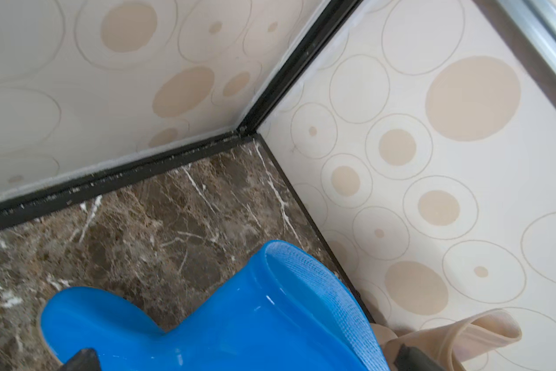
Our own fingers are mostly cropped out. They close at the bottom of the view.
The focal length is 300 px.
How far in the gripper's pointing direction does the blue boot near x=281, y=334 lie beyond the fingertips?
75 mm
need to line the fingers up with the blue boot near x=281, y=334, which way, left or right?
Right
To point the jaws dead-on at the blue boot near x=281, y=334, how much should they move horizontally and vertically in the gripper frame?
23 mm right and 77 mm down
